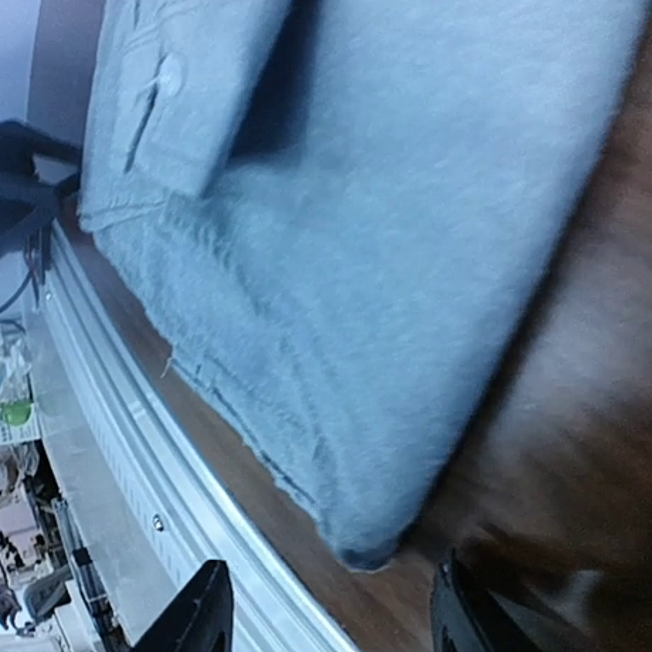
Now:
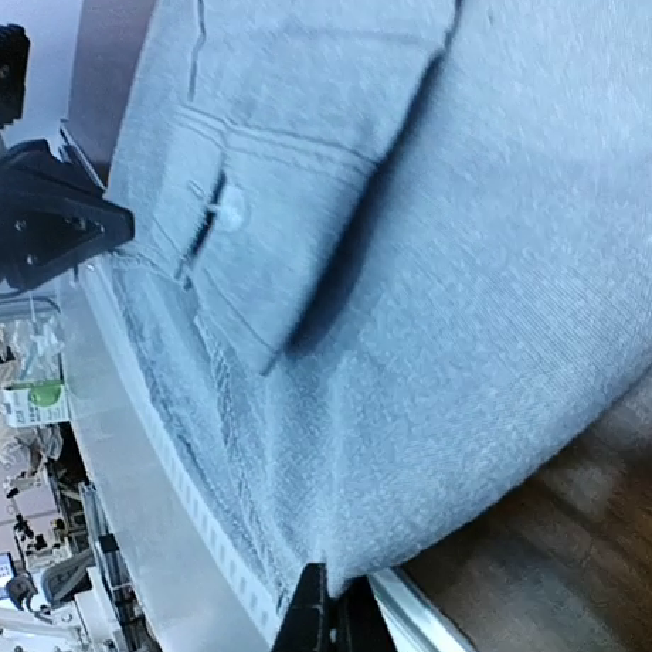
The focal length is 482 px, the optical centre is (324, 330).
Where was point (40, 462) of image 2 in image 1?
[17, 479]
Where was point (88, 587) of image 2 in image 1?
[67, 600]
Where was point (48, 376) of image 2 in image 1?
[19, 395]
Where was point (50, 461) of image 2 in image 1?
[27, 477]
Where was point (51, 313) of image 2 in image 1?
[18, 336]
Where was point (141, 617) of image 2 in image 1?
[118, 627]
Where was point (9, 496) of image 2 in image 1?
out of view
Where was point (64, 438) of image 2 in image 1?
[40, 454]
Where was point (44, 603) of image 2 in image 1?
[28, 619]
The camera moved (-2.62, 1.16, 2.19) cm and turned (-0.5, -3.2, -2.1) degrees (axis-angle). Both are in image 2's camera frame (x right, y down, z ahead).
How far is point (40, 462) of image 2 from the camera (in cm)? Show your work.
Same point in image 1: (17, 479)
Lens distortion: too large to triangulate
Depth by eye: about 298.8 cm
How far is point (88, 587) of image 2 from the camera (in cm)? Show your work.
Same point in image 1: (67, 600)
Lens distortion: too large to triangulate
Depth by eye: about 195.6 cm
